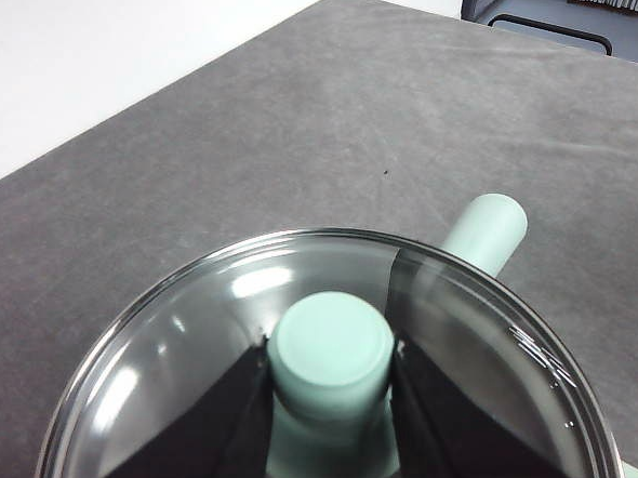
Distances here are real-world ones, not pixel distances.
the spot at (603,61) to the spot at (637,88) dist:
7.1cm.
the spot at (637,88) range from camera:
56.6cm.
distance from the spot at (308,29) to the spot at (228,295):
58.7cm.
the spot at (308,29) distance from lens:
68.7cm.
